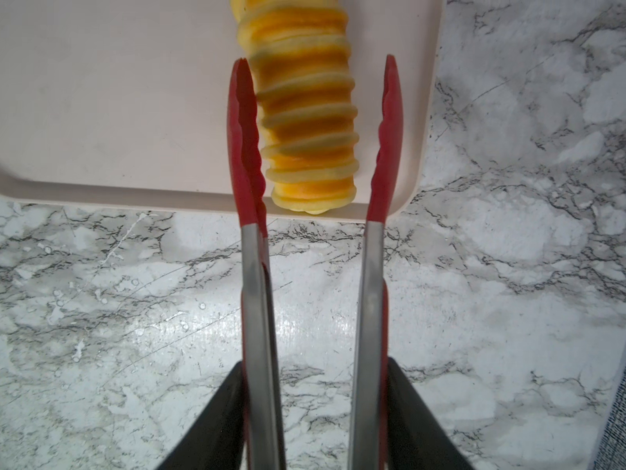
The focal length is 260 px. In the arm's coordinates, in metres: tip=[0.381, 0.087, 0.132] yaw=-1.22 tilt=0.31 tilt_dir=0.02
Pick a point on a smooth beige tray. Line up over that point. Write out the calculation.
Smooth beige tray: at (89, 87)
Spot straight below the gripper: (299, 268)
Offset right in the image ≈ -0.140 m
Offset up in the image ≈ 0.121 m
Image right, in the arm's axes = (cos(yaw), sin(yaw)) = (cos(-1.22), sin(-1.22)) = (0.344, -0.939)
Image up, in the arm's axes = (-sin(yaw), cos(yaw)) = (0.939, 0.344)
Move = offset right × image right + offset up × image up = -0.140 × (0.344, -0.939) + 0.121 × (0.939, 0.344) = (0.065, 0.173) m
New position = tip + move = (0.381, 0.087) + (0.065, 0.173) = (0.446, 0.260) m
Distance to move = √(0.065² + 0.173²) = 0.185 m
Lined up already (within 0.02 m)? 0.185 ≥ 0.02, so no
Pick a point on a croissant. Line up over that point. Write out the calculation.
Croissant: at (295, 44)
Spot straight below the gripper: (299, 268)
Offset right in the image ≈ -0.004 m
Offset up in the image ≈ 0.128 m
Image right, in the arm's axes = (cos(yaw), sin(yaw)) = (cos(-1.22), sin(-1.22)) = (0.344, -0.939)
Image up, in the arm's axes = (-sin(yaw), cos(yaw)) = (0.939, 0.344)
Move = offset right × image right + offset up × image up = -0.004 × (0.344, -0.939) + 0.128 × (0.939, 0.344) = (0.119, 0.048) m
New position = tip + move = (0.381, 0.087) + (0.119, 0.048) = (0.500, 0.135) m
Distance to move = √(0.119² + 0.048²) = 0.128 m
Lined up already (within 0.02 m)? 0.128 ≥ 0.02, so no
